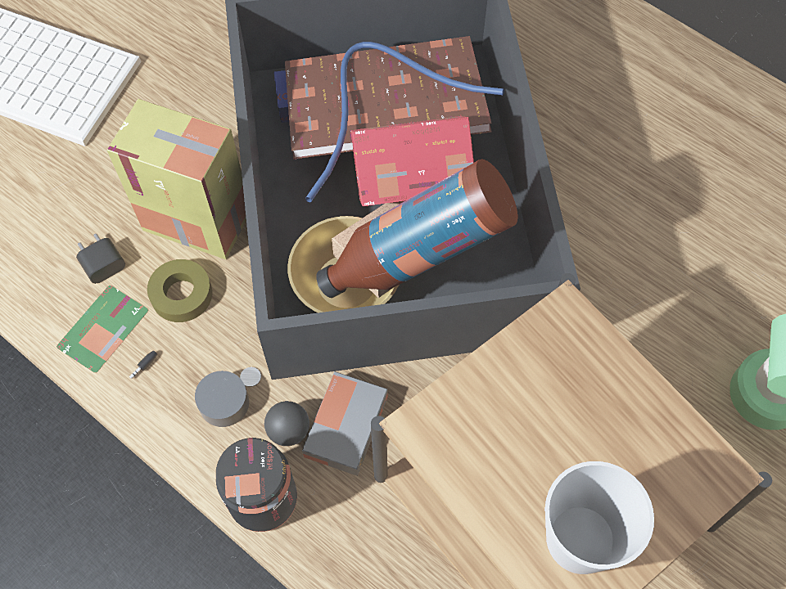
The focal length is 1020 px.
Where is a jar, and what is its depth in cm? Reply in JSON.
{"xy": [256, 484], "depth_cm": 89.1}
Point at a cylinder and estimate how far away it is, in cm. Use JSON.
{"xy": [222, 398], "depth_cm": 100.1}
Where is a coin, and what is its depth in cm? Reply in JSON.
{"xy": [250, 376], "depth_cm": 103.5}
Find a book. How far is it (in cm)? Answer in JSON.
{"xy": [381, 92], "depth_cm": 109.5}
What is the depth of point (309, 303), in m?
1.038
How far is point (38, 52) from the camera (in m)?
1.198
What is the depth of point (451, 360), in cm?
104.5
